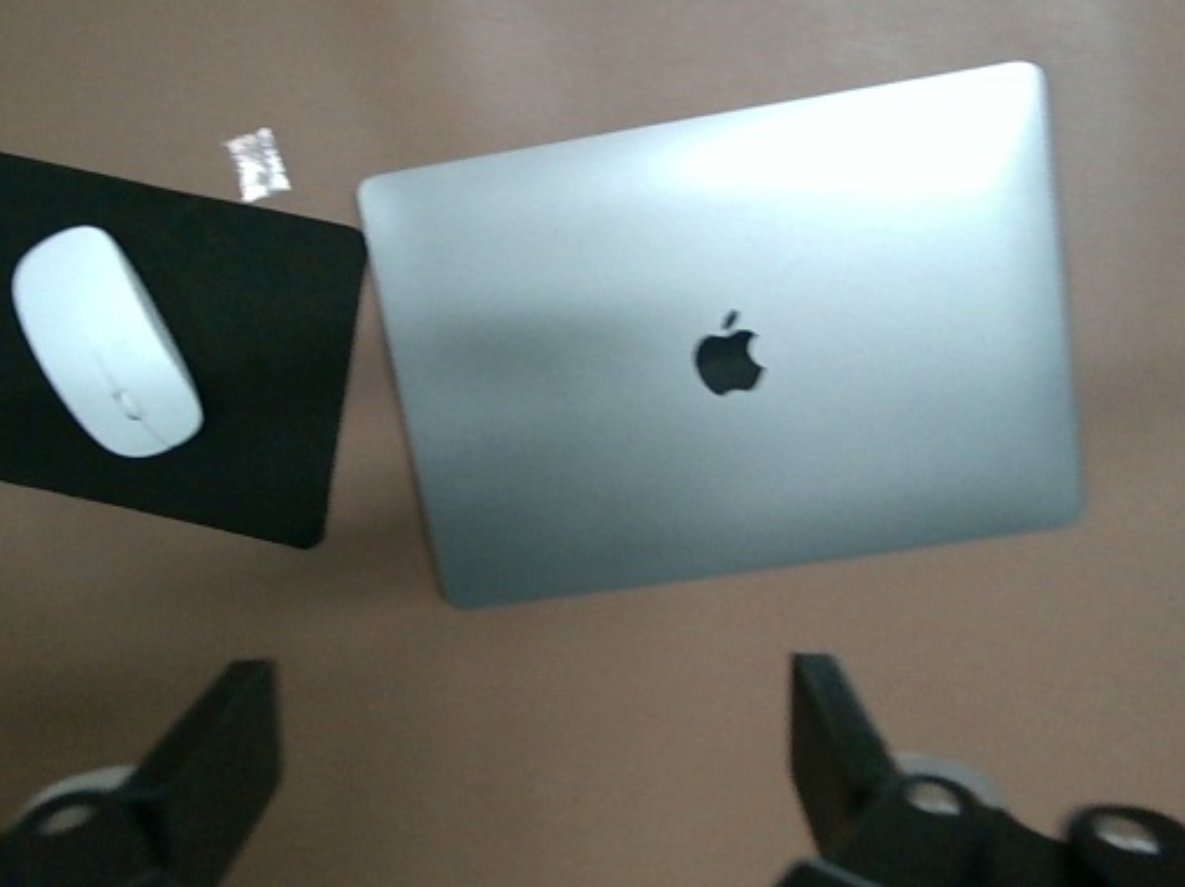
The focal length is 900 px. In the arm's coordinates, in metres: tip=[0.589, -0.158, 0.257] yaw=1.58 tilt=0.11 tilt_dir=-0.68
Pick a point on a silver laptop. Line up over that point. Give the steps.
Silver laptop: at (751, 340)
Spot straight below the gripper: (611, 379)
Offset right in the picture: about 0.064 m
Offset up in the picture: about 0.017 m
Picture right, in the arm's axes = (cos(yaw), sin(yaw)) = (cos(1.58), sin(1.58)) = (-0.009, 1.000)
Picture up, in the arm's axes = (-sin(yaw), cos(yaw)) = (-1.000, -0.009)
Move = offset right * picture right + offset up * picture up = 0.064 * (-0.009, 1.000) + 0.017 * (-1.000, -0.009) = (-0.018, 0.064) m
Target = tip + move = (0.589, -0.158) + (-0.018, 0.064) = (0.571, -0.094) m
Length of the move = sqrt((-0.018)^2 + 0.064^2) = 0.066 m
Lined up to begin with (within 0.02 m)? 0.066 >= 0.02, so no
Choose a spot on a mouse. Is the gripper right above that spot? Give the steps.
Mouse: at (94, 330)
Spot straight below the gripper: (611, 379)
Offset right in the picture: about -0.236 m
Offset up in the picture: about 0.028 m
Picture right, in the arm's axes = (cos(yaw), sin(yaw)) = (cos(1.58), sin(1.58)) = (-0.009, 1.000)
Picture up, in the arm's axes = (-sin(yaw), cos(yaw)) = (-1.000, -0.009)
Move = offset right * picture right + offset up * picture up = -0.236 * (-0.009, 1.000) + 0.028 * (-1.000, -0.009) = (-0.026, -0.236) m
Target = tip + move = (0.589, -0.158) + (-0.026, -0.236) = (0.563, -0.394) m
Length of the move = sqrt((-0.026)^2 + (-0.236)^2) = 0.237 m
Lined up (within 0.02 m)? 0.237 >= 0.02, so no
